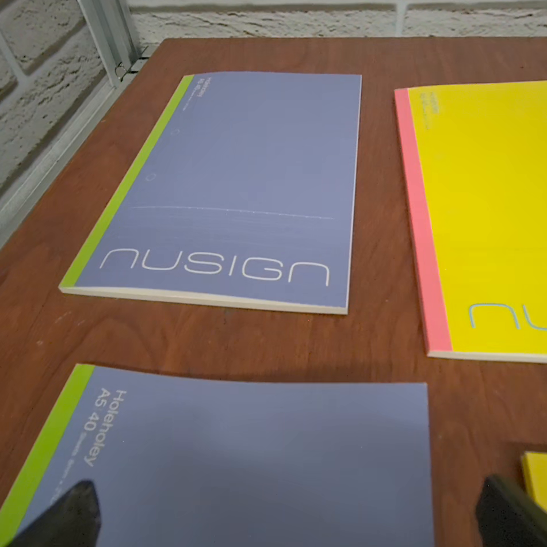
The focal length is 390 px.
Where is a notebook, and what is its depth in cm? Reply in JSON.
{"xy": [259, 484], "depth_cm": 14.2}
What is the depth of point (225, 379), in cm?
17.0
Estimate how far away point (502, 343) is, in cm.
16.6
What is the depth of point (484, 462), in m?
0.14
